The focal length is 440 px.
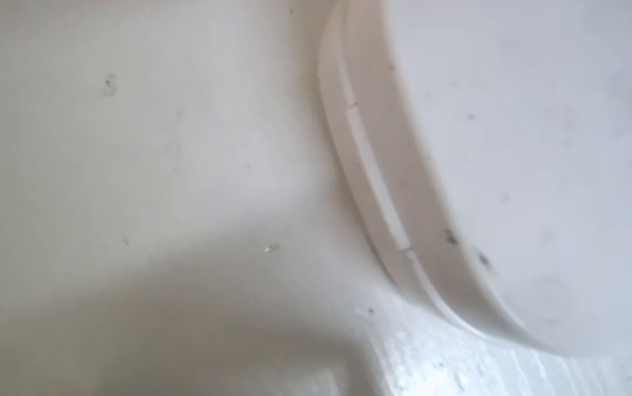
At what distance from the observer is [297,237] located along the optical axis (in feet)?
0.353

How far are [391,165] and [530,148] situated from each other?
0.024 metres

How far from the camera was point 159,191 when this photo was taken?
98 mm

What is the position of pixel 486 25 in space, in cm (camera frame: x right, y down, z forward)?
(3.0, -2.9, 8.3)

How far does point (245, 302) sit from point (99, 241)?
3.6cm

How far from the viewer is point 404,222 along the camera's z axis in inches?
3.54

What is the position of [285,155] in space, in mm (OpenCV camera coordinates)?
(-8, -10, 106)

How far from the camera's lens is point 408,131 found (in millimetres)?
80

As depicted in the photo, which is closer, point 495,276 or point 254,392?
point 495,276

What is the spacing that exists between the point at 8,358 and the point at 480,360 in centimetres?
11.3

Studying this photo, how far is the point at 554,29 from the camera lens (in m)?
0.087

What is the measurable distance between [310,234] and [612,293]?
0.059m

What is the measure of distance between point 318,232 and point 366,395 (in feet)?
0.129

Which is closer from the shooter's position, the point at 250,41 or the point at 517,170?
the point at 517,170

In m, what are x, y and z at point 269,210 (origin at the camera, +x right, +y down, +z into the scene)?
(-0.012, 0.003, 0.105)

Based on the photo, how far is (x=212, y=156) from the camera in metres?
0.102

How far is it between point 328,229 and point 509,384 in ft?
0.201

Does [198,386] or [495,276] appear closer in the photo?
[495,276]

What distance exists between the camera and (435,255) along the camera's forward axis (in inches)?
3.38

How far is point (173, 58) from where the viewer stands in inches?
3.92

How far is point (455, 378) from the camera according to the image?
119 mm
